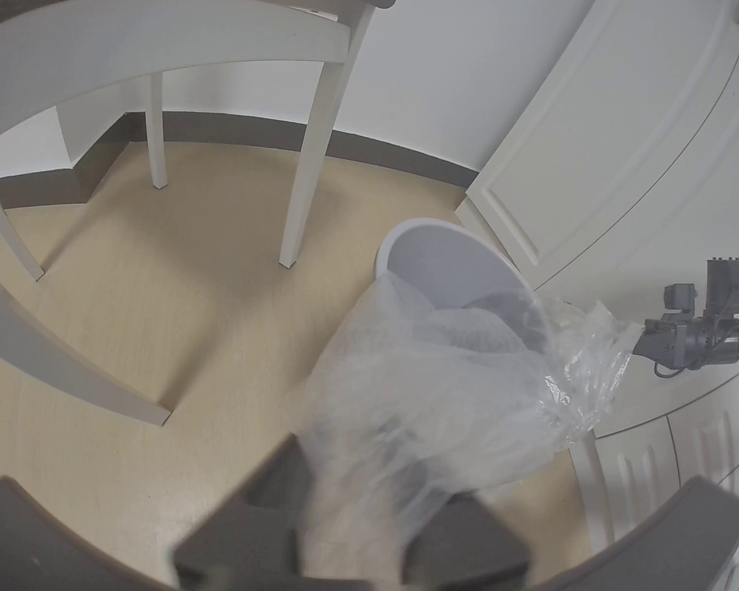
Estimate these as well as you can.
Which of the point at (x=576, y=282) or the point at (x=176, y=298) is the shorter distance from the camera? Use a full sentence.

Comparing the point at (x=576, y=282) and the point at (x=176, y=298), the smaller distance from the camera belongs to the point at (x=176, y=298).

Which of the point at (x=170, y=196) or the point at (x=238, y=369) is the shorter distance from the camera? Use a full sentence.

Comparing the point at (x=170, y=196) and the point at (x=238, y=369), the smaller distance from the camera belongs to the point at (x=238, y=369).

Which of the point at (x=532, y=122) or the point at (x=192, y=374) is the shorter distance from the camera? Use a full sentence.

Comparing the point at (x=532, y=122) and the point at (x=192, y=374), the smaller distance from the camera belongs to the point at (x=192, y=374).

What is the distance between the point at (x=192, y=374) and the point at (x=238, y=369), measured point to point? Use inches. Reply in plain English.

Straight-line distance, the point at (x=192, y=374) to the point at (x=238, y=369): 2.6 inches.

From where this photo was taken, how far away is the point at (x=276, y=224)? Use inches. Use a full sentence.

The estimated depth of the point at (x=276, y=224) from the camera is 19.8 inches.

Distance between the point at (x=170, y=196) and the point at (x=276, y=224) please
Use inches. Use a full sentence.

The 3D distance between the point at (x=170, y=196) and the point at (x=276, y=224) comes to 10.1 inches.

